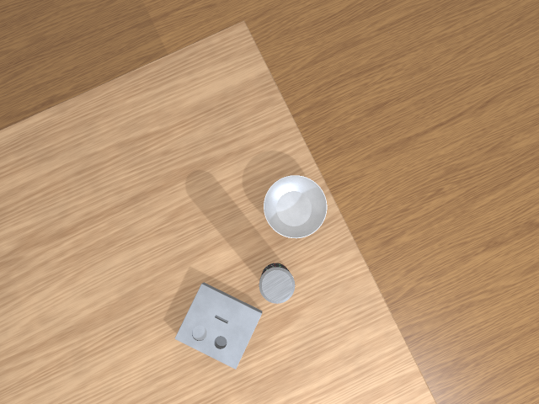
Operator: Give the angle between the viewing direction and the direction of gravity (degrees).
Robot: 6
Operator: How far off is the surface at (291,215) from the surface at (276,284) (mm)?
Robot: 174
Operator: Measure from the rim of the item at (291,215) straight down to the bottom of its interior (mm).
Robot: 38
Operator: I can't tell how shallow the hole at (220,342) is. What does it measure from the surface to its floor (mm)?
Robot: 19
